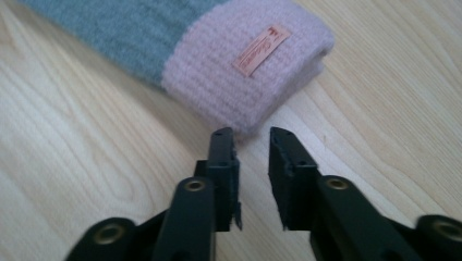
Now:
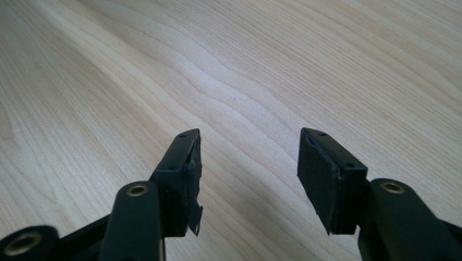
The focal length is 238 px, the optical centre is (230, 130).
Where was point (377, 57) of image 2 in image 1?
[393, 20]
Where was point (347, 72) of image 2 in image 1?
[366, 29]
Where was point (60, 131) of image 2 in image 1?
[72, 43]
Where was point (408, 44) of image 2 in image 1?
[420, 12]
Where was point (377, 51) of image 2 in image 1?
[394, 14]
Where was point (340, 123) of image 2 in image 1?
[356, 76]
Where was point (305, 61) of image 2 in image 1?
[331, 12]
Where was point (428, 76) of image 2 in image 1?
[432, 46]
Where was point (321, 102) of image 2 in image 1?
[342, 55]
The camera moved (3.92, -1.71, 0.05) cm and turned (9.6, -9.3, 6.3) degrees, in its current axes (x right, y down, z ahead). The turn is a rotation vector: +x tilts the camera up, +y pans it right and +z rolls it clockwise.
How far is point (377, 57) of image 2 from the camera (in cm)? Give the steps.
Same point in image 1: (393, 20)
Lens distortion: small
Corrected for the turn = (393, 20) rotated by (-9.6, 9.3, -6.3) degrees = (430, 35)
Disparity in x = 430 − 377 = 53 px
Pixels from centre = 430 − 230 = 200 px
Depth = (focal length × move right − pixels from centre × move ahead) ÷ disparity = (238 × 3.92 − 200 × 0.05) ÷ 53 = (932.96 − 10) ÷ 53 = 922.96 ÷ 53 = 17.4 cm
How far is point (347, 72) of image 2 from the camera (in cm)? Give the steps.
Same point in image 1: (366, 29)
Lens distortion: small
Corrected for the turn = (366, 29) rotated by (-9.6, 9.3, -6.3) degrees = (401, 48)
Disparity in x = 401 − 347 = 54 px
Pixels from centre = 401 − 230 = 171 px
Depth = (focal length × move right − pixels from centre × move ahead) ÷ disparity = (238 × 3.92 − 171 × 0.05) ÷ 54 = (932.96 − 8.55) ÷ 54 = 924.41 ÷ 54 = 17.1 cm
